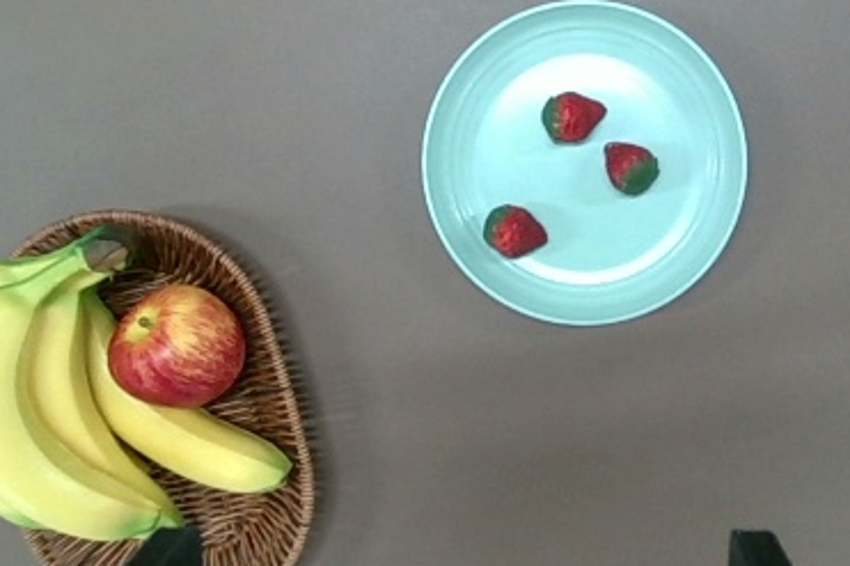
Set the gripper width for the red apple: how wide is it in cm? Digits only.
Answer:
7
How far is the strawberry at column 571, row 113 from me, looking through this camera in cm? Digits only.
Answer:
53
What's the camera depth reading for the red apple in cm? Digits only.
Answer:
52
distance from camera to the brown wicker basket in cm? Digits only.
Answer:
59
